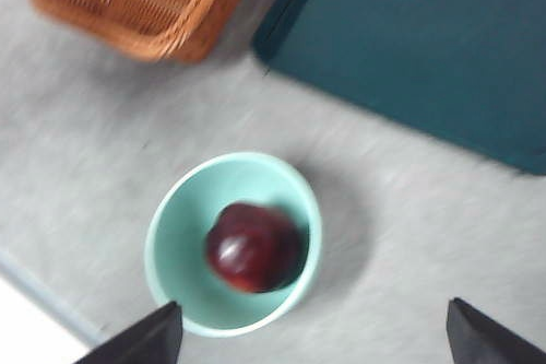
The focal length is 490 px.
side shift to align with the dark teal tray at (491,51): 128 mm right.
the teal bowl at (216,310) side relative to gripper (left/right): Left.
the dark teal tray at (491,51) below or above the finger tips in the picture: Above.
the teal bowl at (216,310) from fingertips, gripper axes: 64 mm left, 112 mm down and 167 mm forward.
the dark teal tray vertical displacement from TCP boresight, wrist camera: 41 mm up.
